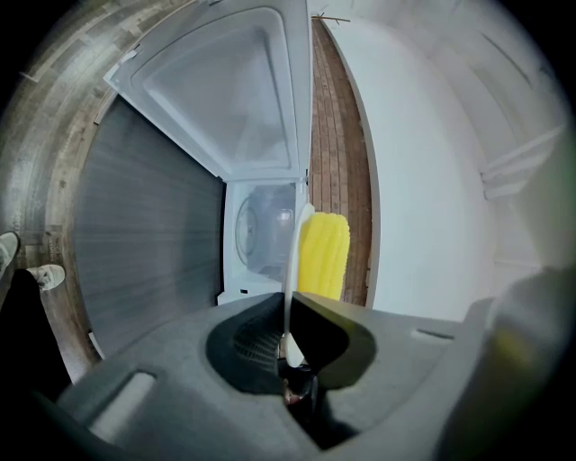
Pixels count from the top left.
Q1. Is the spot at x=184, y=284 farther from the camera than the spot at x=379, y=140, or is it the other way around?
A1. spot at x=379, y=140

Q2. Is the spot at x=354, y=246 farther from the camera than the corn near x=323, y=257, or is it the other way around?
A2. spot at x=354, y=246

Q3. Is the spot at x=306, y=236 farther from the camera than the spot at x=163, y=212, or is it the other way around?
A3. spot at x=163, y=212

